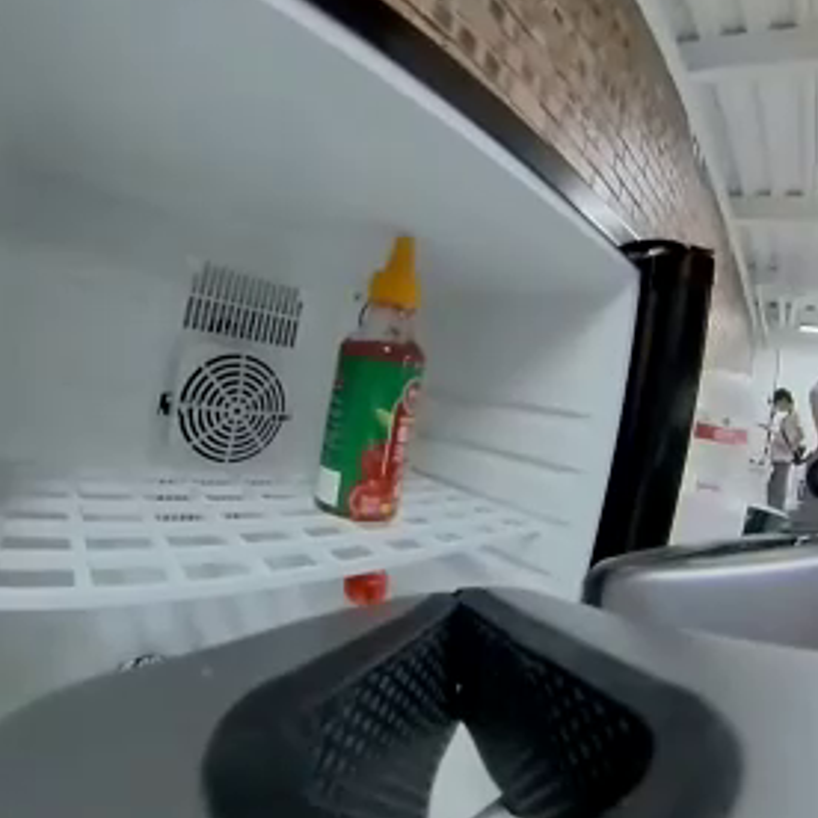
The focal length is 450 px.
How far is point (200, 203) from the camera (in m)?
0.265
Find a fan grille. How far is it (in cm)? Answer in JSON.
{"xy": [232, 407], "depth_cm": 33.1}
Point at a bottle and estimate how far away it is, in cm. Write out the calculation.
Position in the image: (377, 360)
Opposite edges: (335, 370), (420, 385)
Size in pixels = sqrt((420 - 335)^2 + (385 - 370)^2) = 86 px
Real size: about 5.1 cm
Distance from the camera = focal length * real size / size in pixels = 450 * 5.1 / 86 = 26.7 cm
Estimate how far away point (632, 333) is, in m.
0.297
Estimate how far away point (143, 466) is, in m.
0.281
